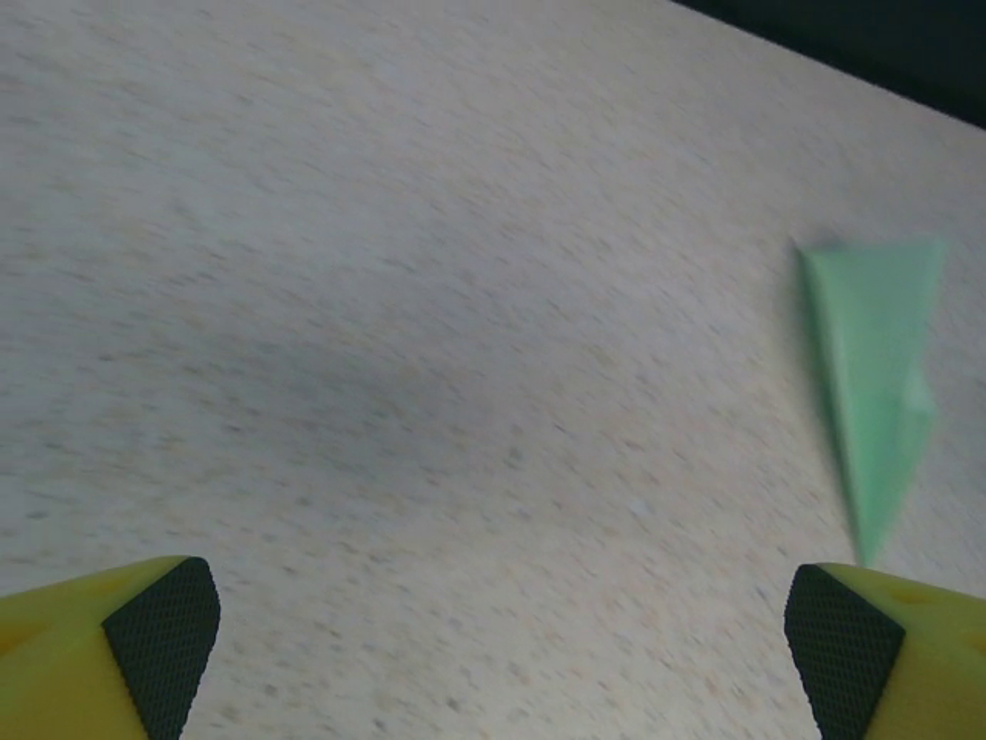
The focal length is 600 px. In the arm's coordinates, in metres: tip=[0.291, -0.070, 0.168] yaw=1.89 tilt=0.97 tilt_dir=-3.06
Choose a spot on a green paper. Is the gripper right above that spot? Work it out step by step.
Green paper: at (871, 293)
Where the gripper would land: (369, 630)
Error right in the picture: about 0.291 m
Error up in the picture: about 0.201 m
Picture right, in the arm's axes = (cos(yaw), sin(yaw)) = (cos(1.89), sin(1.89)) = (-0.314, 0.949)
Picture up, in the arm's axes = (-sin(yaw), cos(yaw)) = (-0.949, -0.314)
Move = error right * picture right + error up * picture up = 0.291 * (-0.314, 0.949) + 0.201 * (-0.949, -0.314) = (-0.282, 0.213) m
Goal = tip + move = (0.291, -0.070) + (-0.282, 0.213) = (0.009, 0.143) m
Length of the move = sqrt((-0.282)^2 + 0.213^2) = 0.353 m
Lined up (within 0.02 m)? 0.353 >= 0.02, so no
